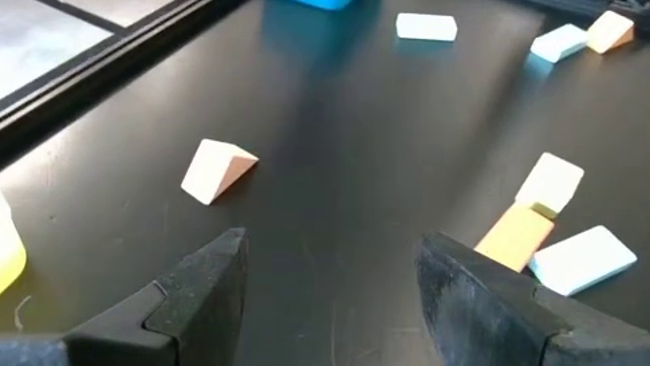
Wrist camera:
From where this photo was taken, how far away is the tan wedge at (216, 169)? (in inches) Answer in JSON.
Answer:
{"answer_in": 12}
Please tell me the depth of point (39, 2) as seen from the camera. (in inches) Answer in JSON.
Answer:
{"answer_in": 88}
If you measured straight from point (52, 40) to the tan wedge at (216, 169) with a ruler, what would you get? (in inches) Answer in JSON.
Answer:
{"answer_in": 86}
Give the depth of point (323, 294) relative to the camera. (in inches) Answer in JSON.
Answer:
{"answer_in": 11}
